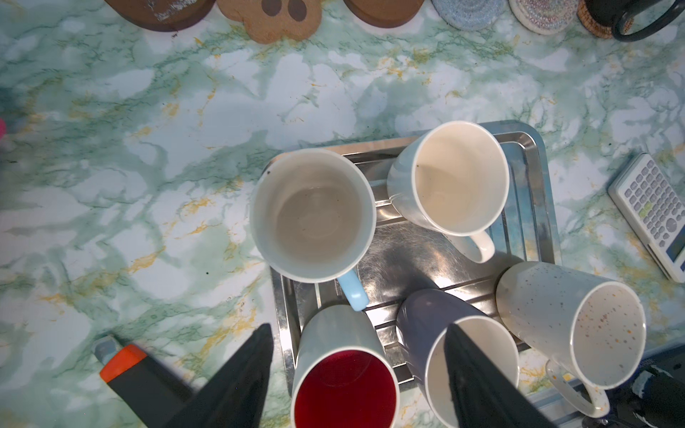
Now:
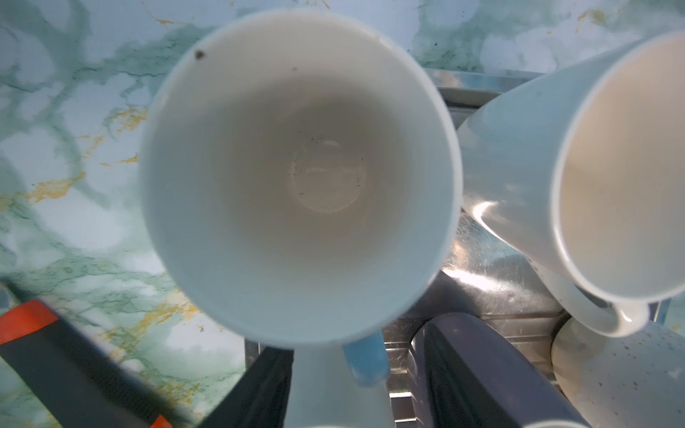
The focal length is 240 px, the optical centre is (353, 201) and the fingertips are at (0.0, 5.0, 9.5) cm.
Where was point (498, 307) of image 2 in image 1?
[451, 280]
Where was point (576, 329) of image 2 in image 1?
[502, 281]
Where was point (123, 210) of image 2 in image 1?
[190, 266]
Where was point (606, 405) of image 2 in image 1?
[523, 321]
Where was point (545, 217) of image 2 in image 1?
[418, 208]
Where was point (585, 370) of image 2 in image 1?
[510, 304]
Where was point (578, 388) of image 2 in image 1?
[511, 319]
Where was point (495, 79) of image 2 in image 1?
[405, 139]
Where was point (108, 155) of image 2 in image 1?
[179, 232]
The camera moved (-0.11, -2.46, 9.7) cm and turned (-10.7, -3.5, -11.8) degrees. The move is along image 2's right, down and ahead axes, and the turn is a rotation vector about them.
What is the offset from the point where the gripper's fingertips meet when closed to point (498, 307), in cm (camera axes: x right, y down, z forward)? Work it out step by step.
Match in image 1: (451, 280)
Lens distortion: small
With the camera's turn undone = (451, 280) rotated by (10.7, 3.5, 11.8) degrees = (450, 253)
Parallax in y = 253 - 307 = -54 px
Pixels from centre = 253 - 201 = 52 px
Depth = (focal length * move down - pixels from centre * move ahead) / parallax = (240 * (-2.46) - 52 * 9.7) / (-54) = (-590.4 - 504.4) / (-54) = -1094.8 / (-54) = 20.3 cm
Right of the camera ≈ 12.3 cm
Down from the camera ≈ 8.4 cm
From the fingertips = (right, down, depth) - fingertips = (12.3, 8.4, 20.3) - (0.0, 5.0, 9.5) = (12.3, 3.4, 10.8) cm
Between the fingers? no
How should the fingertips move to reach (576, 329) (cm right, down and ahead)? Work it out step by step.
Match in image 1: (502, 281)
Lens distortion: small
With the camera's turn undone = (502, 281) rotated by (10.7, 3.5, 11.8) degrees = (499, 265)
Parallax in x = 499 - 576 = -77 px
Pixels from centre = 499 - 353 = 146 px
Depth = (focal length * move right - pixels from centre * move ahead) / parallax = (240 * (-0.11) - 146 * 9.7) / (-77) = (-26.4 - 1416.2) / (-77) = -1442.6 / (-77) = 18.7 cm
Right of the camera ≈ 17.3 cm
Down from the camera ≈ 9.4 cm
From the fingertips = (right, down, depth) - fingertips = (17.3, 9.4, 18.7) - (0.0, 5.0, 9.5) = (17.3, 4.4, 9.2) cm
Between the fingers? no
